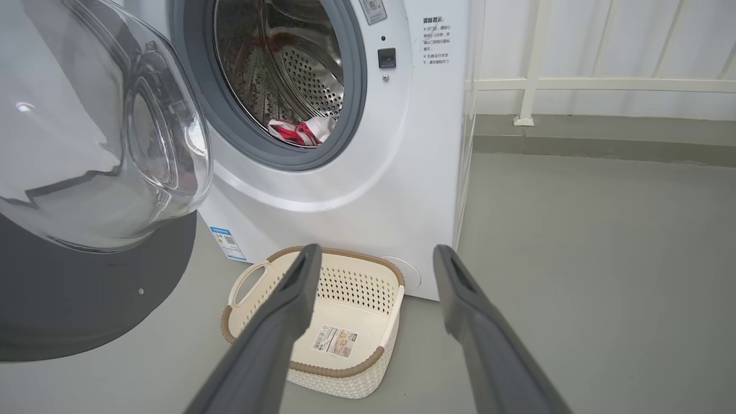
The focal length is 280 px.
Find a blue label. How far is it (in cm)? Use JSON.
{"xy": [226, 241], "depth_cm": 72.8}
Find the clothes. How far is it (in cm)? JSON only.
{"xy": [298, 131], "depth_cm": 55.8}
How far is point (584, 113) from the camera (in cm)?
113.9
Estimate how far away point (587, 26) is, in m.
0.94
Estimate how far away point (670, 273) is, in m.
0.57
